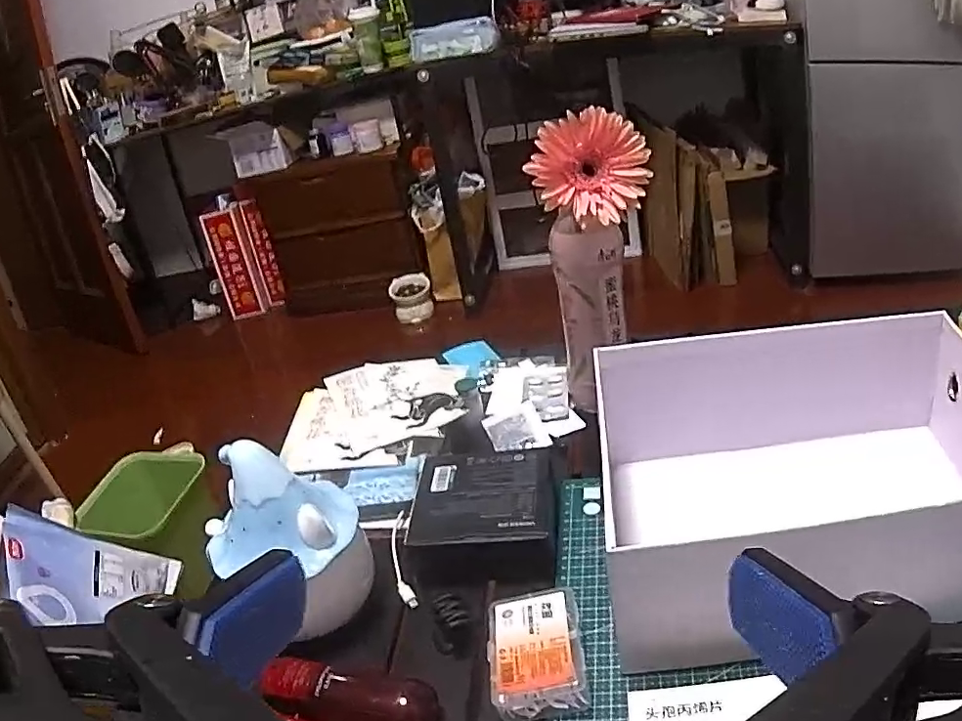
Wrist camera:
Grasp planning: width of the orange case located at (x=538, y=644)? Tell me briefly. Approximately 5.6 cm.
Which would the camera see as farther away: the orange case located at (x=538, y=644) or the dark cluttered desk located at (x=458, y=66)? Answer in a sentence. The dark cluttered desk lies farther out.
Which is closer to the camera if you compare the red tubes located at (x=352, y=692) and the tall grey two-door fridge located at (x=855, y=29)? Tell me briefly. The red tubes.
